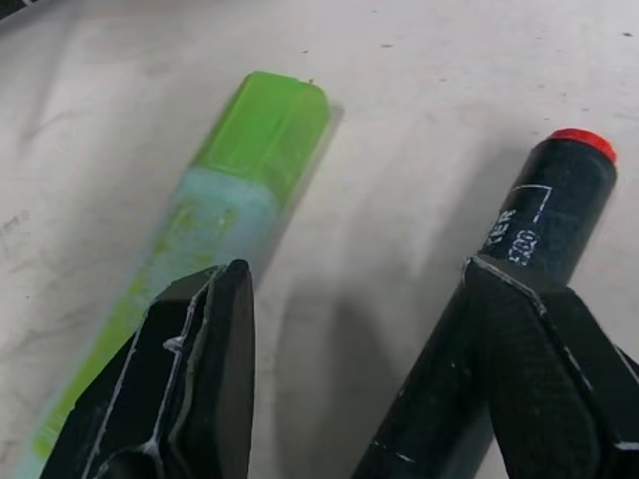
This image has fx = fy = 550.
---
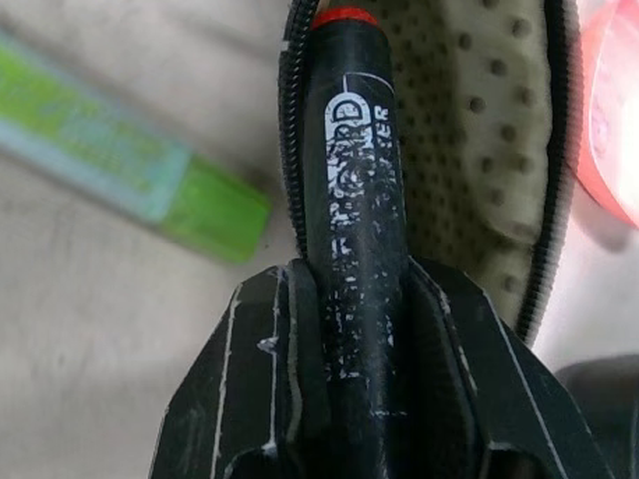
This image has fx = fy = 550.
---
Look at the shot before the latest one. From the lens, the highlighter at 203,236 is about 13 cm away.
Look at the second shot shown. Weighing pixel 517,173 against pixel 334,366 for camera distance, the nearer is pixel 334,366.
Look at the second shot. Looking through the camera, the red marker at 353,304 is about 8 cm away.
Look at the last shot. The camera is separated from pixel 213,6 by 19 cm.
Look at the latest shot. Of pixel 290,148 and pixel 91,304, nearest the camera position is pixel 290,148.
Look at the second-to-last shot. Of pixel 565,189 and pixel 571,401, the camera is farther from pixel 565,189.
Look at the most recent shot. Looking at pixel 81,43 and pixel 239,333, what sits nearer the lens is pixel 239,333.
